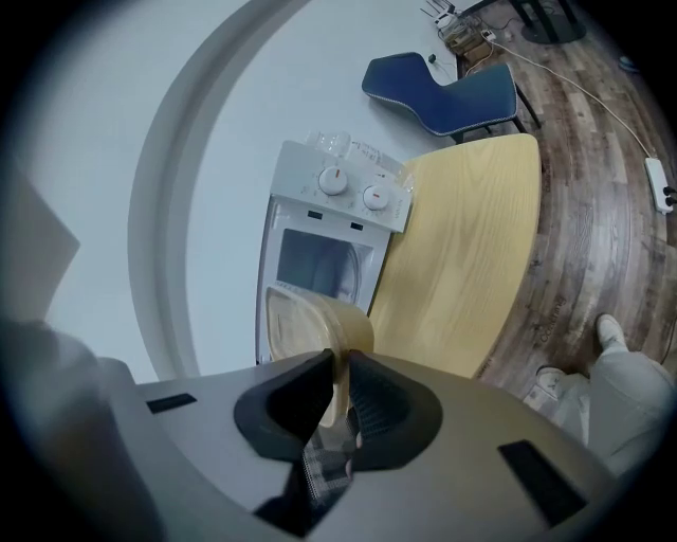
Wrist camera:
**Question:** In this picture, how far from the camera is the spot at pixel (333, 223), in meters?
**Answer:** Approximately 0.272 meters.

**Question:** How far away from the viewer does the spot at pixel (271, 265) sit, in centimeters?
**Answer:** Approximately 25.3 centimeters.

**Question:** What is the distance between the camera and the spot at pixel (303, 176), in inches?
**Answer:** Approximately 7.9 inches.

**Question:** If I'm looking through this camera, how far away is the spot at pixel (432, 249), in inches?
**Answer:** Approximately 9.7 inches.

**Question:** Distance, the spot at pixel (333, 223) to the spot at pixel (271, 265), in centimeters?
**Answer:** Approximately 12.7 centimeters.

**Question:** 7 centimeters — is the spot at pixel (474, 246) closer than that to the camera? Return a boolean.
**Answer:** False

